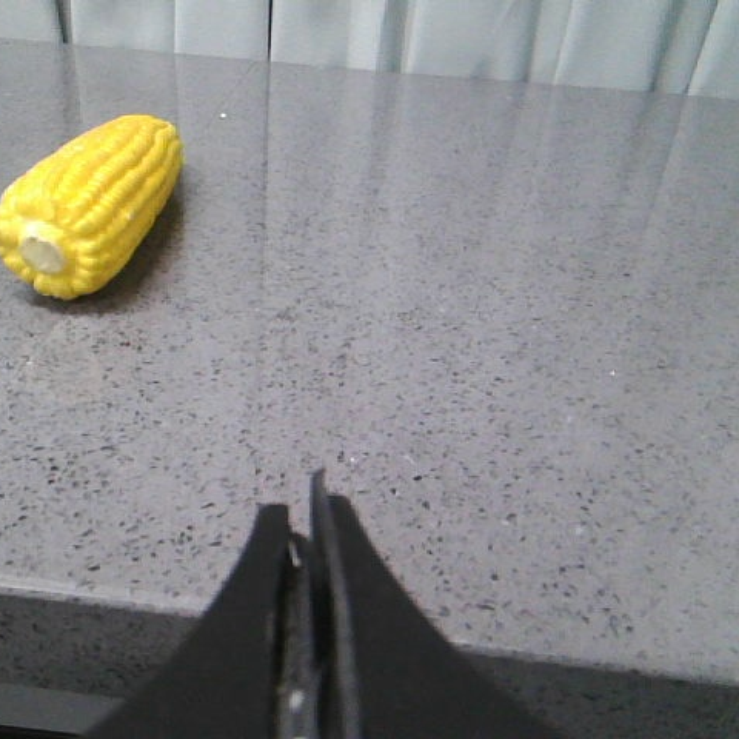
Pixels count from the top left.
How far should the hand move laterally to line up with the corn seen at (x=70, y=224)?
A) left 3.4 inches B) right 3.4 inches
-> A
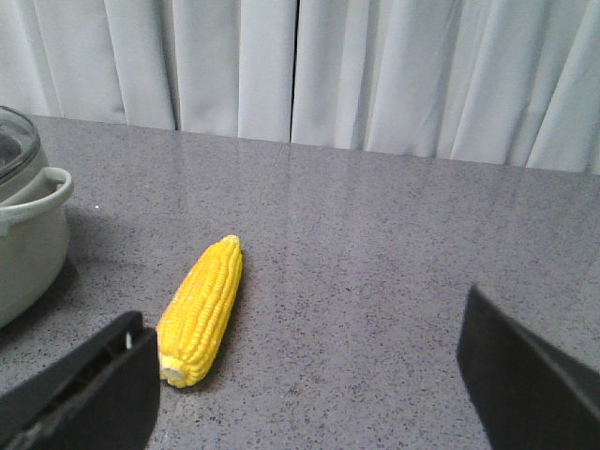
How far should the hand move laterally to line up with the corn seen at (x=192, y=323)?
A) left 3.3 inches B) right 3.3 inches
-> A
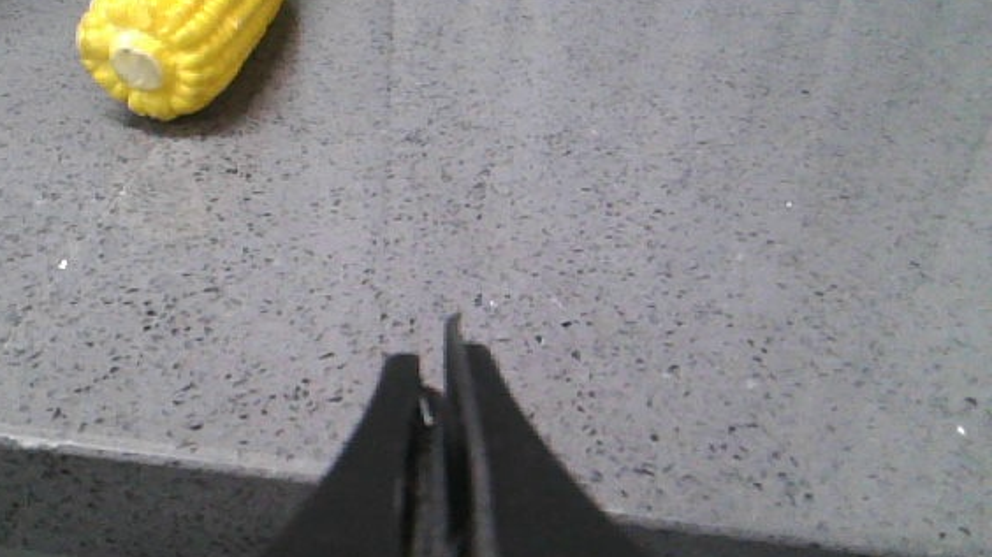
How far should the hand move laterally to line up with the corn seen at (x=169, y=32)?
A) left 3.4 inches B) right 3.4 inches
-> A
